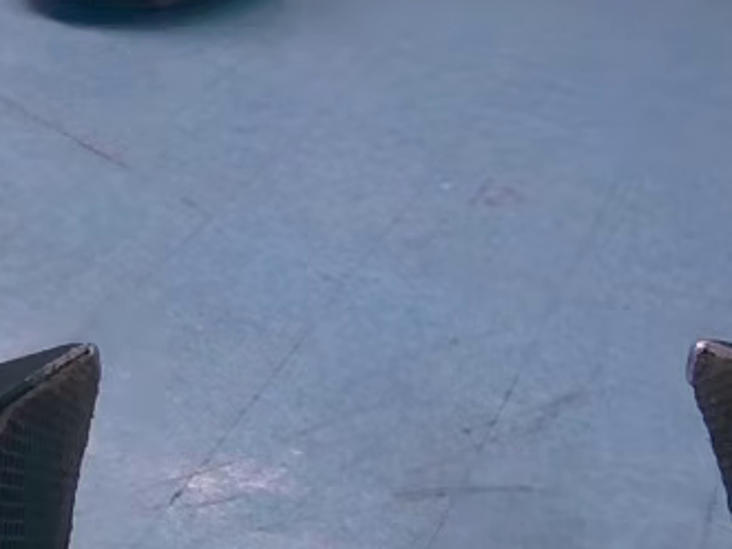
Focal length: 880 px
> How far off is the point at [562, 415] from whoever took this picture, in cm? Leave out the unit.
16.0
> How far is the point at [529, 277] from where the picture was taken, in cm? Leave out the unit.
19.0
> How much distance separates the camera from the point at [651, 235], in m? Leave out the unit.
0.203
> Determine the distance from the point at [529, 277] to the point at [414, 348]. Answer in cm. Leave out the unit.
3.3
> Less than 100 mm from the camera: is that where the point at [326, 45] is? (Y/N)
N
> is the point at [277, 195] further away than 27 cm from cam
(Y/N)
N
